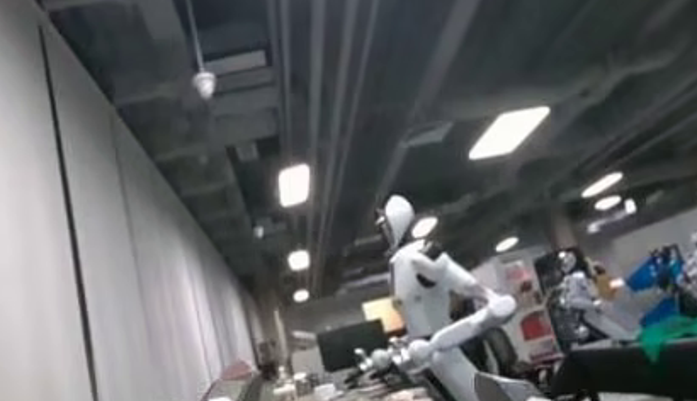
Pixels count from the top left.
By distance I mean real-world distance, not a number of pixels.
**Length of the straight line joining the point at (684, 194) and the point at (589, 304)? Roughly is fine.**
~3.2 m

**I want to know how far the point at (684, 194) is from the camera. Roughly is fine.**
~7.7 m

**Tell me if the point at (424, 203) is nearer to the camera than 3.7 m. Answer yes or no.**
no

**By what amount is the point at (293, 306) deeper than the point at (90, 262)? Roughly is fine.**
~4.5 m

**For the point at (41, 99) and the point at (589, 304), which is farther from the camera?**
the point at (589, 304)

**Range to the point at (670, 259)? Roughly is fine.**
~6.5 m

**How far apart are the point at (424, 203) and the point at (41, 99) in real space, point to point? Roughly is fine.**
~5.9 m

